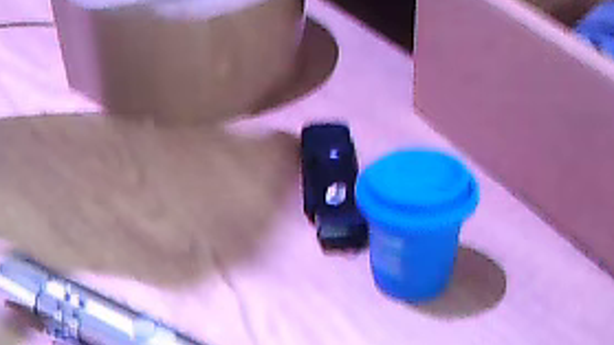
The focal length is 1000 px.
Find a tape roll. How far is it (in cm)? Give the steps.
Location: (177, 9)
Opposite edges: (56, 16), (302, 16)
Span in the image = 302 - 56 = 246 px
Actual span ≈ 10.3 cm
Distance = focal length * actual span / span in the image = 1000 * 10.3 / 246 = 41.9 cm
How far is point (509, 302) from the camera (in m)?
0.325
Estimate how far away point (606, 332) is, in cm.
31.1
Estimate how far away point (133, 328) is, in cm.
30.6
